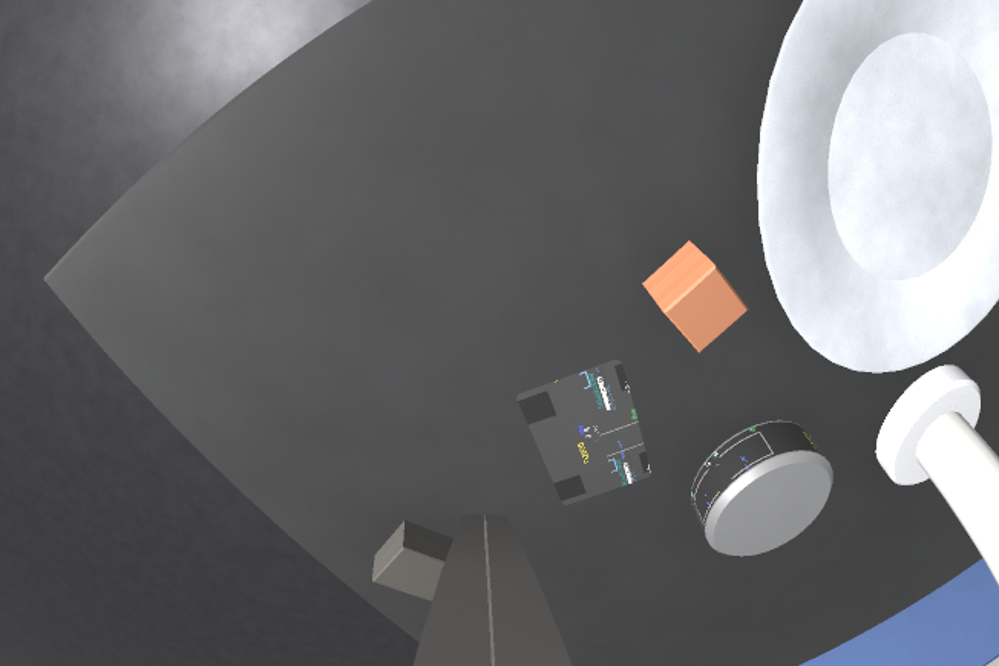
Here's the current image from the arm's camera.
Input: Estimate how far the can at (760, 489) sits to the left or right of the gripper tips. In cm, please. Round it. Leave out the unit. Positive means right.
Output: +16
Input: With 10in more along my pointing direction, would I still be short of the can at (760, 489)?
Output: no
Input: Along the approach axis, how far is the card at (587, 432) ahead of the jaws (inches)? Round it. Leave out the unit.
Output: 5
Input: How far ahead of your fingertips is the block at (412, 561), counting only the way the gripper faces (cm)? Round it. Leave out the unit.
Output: 11
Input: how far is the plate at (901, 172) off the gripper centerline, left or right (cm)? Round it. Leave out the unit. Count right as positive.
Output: +21
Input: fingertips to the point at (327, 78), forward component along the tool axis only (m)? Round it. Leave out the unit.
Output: 0.13
